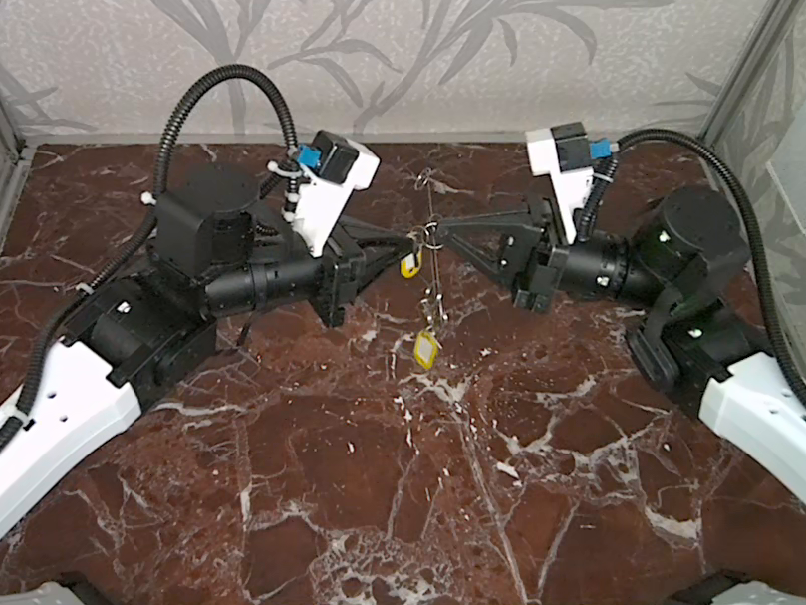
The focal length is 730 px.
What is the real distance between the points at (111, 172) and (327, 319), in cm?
72.9
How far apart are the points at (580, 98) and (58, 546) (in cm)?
100.6
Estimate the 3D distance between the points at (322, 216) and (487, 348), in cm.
50.5
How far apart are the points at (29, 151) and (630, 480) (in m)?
1.034
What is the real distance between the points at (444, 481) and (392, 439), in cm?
8.0
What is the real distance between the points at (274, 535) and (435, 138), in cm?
69.6
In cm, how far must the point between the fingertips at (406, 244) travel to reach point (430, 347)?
9.5
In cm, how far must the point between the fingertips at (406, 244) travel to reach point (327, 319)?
11.0
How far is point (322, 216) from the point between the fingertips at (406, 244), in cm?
11.1
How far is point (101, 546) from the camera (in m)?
0.833
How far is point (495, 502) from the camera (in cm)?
86.2
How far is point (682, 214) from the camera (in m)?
0.546
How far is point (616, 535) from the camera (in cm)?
84.0
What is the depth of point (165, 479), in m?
0.876
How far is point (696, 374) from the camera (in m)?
0.550
